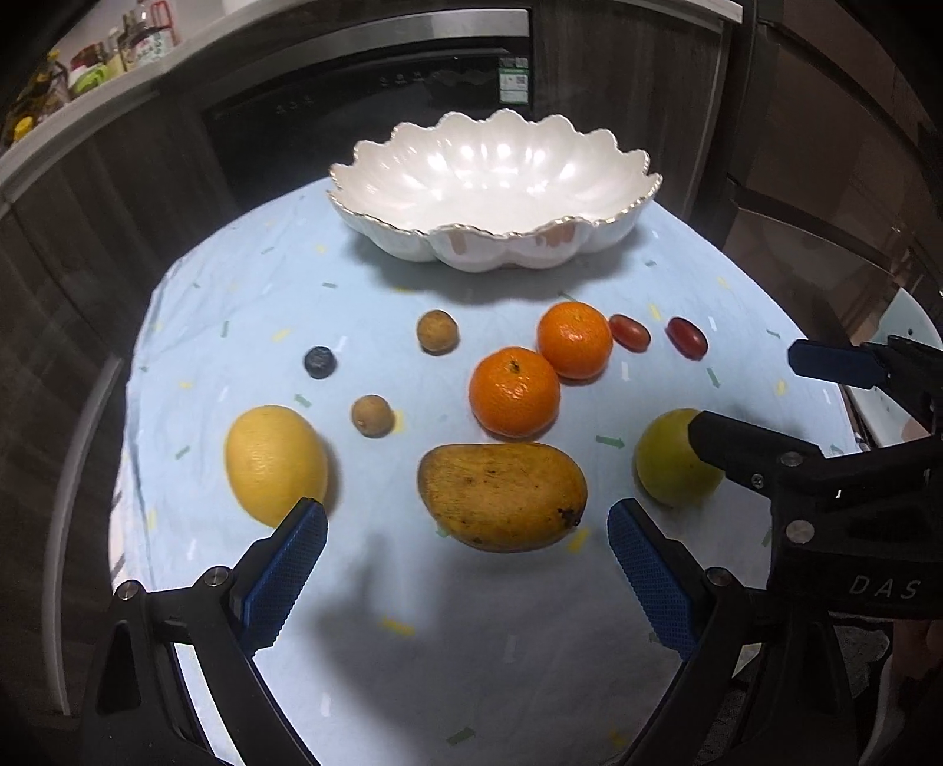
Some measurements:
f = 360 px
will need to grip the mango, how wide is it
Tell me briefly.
Somewhere near 4.8 cm.
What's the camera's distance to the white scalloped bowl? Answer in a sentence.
I'd estimate 20.9 cm.
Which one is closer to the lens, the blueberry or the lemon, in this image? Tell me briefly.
Looks like the lemon.
